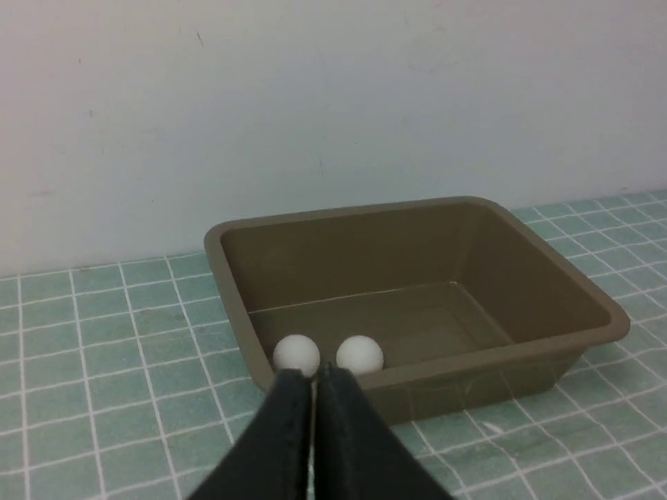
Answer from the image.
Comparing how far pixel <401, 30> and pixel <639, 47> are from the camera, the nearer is pixel <401, 30>.
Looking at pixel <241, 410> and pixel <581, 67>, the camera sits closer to pixel <241, 410>.
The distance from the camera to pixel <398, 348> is 0.581 meters.
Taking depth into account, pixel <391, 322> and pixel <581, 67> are 0.386 meters apart.
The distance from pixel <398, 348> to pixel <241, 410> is 0.161 meters.
